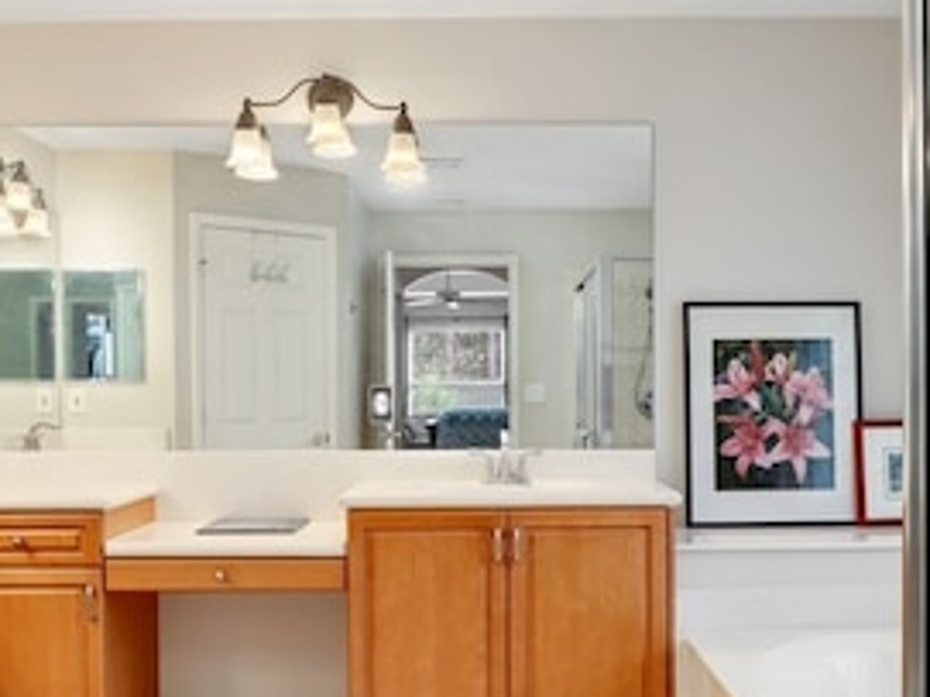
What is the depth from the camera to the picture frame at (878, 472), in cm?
356.4
